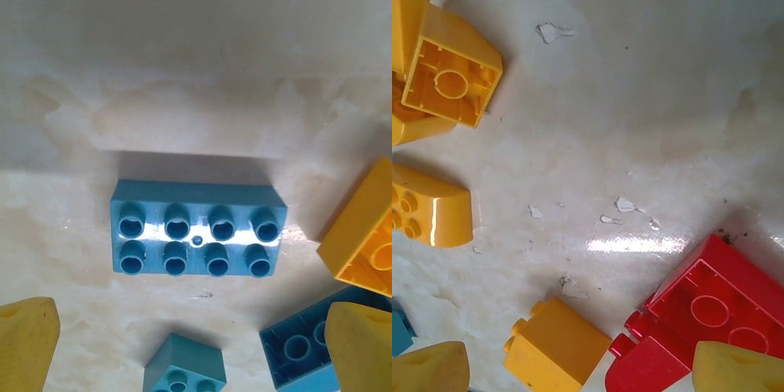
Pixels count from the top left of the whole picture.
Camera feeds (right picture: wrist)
Which one's nearer, the small yellow brick at (557, 353) or the red brick at (734, 320)? Format: JSON
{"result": "red brick"}
